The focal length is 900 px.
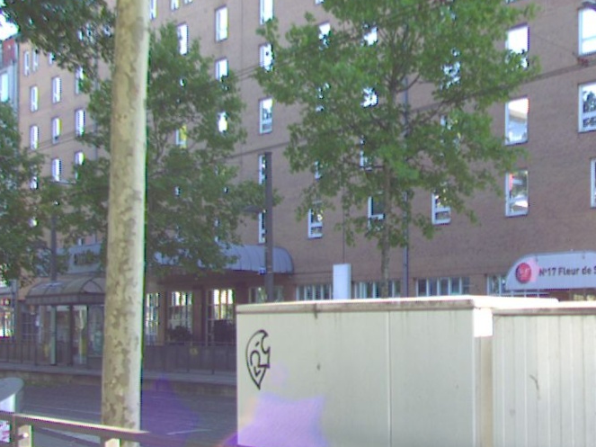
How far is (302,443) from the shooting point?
1293 cm

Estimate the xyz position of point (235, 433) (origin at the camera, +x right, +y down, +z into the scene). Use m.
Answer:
(-0.99, 3.23, 14.17)

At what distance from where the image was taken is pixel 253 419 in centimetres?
1691

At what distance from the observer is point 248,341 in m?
3.10

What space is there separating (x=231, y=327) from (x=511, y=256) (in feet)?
107

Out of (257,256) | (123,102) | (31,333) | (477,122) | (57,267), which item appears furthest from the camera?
(31,333)

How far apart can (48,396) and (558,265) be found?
54.0 feet

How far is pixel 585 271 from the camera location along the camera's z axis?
2862 cm

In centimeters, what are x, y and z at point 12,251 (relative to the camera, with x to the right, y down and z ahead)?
(-1161, 121, 3828)

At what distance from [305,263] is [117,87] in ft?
129

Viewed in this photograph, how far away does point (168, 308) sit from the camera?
53181 mm

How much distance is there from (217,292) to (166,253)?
1635 centimetres

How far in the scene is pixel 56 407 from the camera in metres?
20.0

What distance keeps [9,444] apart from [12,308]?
65.8 metres

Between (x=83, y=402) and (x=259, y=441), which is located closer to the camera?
(x=259, y=441)

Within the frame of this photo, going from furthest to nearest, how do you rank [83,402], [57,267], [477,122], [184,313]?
[184,313], [57,267], [83,402], [477,122]

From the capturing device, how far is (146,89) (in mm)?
4516

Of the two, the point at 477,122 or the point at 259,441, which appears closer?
the point at 259,441

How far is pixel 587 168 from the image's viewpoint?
32.2m

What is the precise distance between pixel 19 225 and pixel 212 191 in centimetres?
1234

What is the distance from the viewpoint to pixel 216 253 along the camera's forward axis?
29.9 m

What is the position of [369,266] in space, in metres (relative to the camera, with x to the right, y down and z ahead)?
(3.28, 1.89, 40.28)
